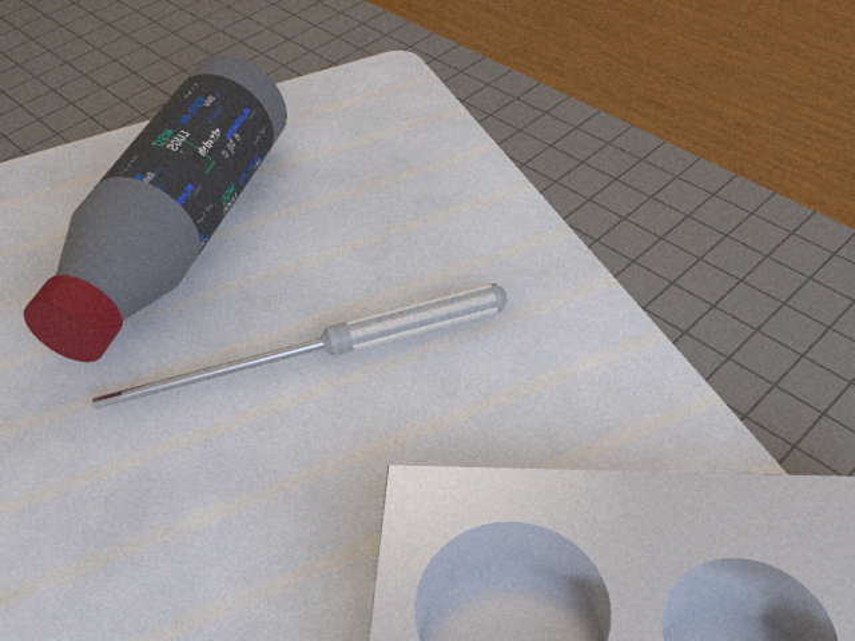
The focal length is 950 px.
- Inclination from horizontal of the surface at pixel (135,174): 3 degrees
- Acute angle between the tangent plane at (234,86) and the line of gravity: 63 degrees
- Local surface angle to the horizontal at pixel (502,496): 0 degrees
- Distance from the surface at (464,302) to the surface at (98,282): 5 inches
